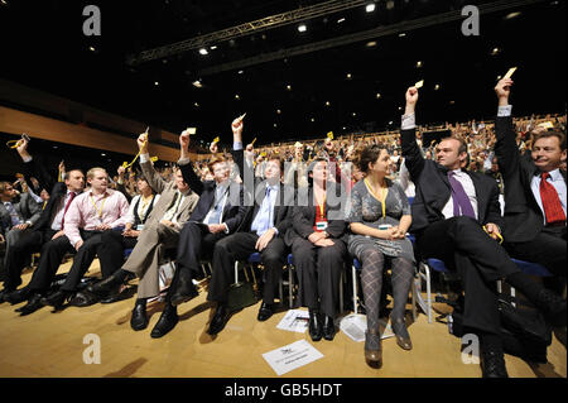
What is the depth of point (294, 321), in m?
1.847
